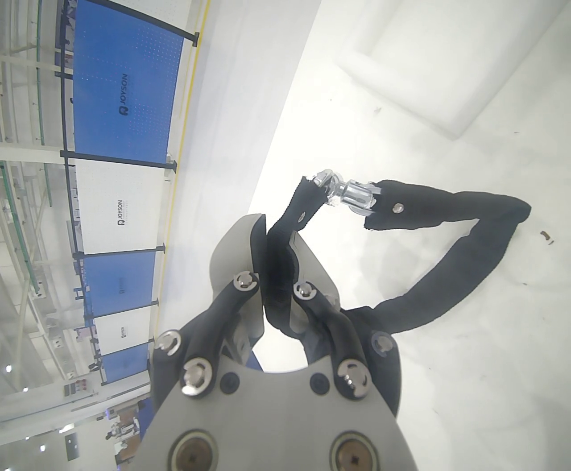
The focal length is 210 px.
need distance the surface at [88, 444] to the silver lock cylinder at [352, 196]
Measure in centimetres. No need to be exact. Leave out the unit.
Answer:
657
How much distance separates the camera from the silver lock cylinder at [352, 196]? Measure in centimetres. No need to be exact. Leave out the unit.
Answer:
14
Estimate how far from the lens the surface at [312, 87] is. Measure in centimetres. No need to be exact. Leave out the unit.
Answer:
33
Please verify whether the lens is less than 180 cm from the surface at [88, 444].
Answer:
no
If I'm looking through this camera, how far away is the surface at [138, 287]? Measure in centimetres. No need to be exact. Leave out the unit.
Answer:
374
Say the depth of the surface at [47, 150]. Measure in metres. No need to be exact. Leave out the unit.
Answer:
2.12
